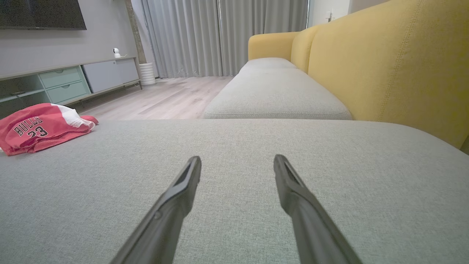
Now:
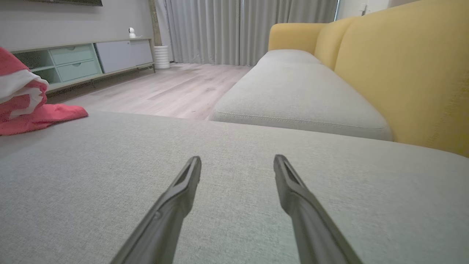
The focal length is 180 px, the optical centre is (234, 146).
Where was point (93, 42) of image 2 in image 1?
[81, 64]
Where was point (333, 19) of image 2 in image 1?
[305, 28]
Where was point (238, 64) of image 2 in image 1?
[221, 75]
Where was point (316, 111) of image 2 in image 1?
[289, 105]
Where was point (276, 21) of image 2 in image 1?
[253, 33]
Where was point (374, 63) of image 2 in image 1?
[335, 63]
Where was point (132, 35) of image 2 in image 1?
[116, 55]
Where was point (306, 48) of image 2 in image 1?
[283, 56]
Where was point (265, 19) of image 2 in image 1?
[243, 31]
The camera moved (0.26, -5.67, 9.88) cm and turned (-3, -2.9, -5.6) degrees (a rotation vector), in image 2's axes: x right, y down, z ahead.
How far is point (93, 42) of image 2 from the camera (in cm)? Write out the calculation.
In image 1: (81, 64)
Lens distortion: too large to triangulate
Estimated depth ≈ 186.3 cm
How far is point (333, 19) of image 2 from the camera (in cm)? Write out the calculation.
In image 1: (305, 28)
Lens distortion: small
Without the rotation = (305, 28) rotated by (3, 2.9, 5.6) degrees = (331, 20)
Disparity in x = 331 − 333 = -2 px, too small to triangulate
Estimated depth ≈ 286.0 cm
